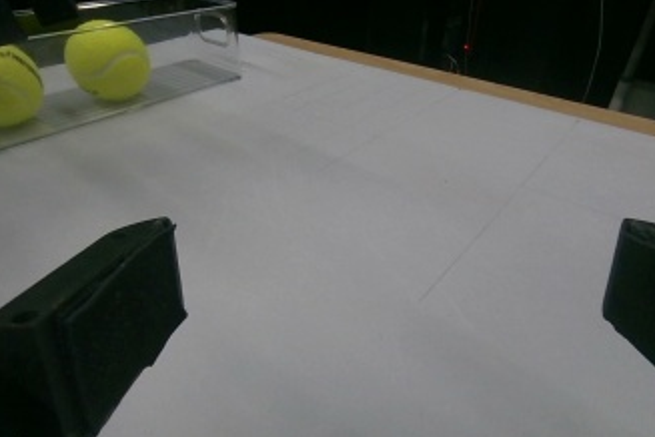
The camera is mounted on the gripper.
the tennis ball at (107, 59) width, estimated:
6.3cm.
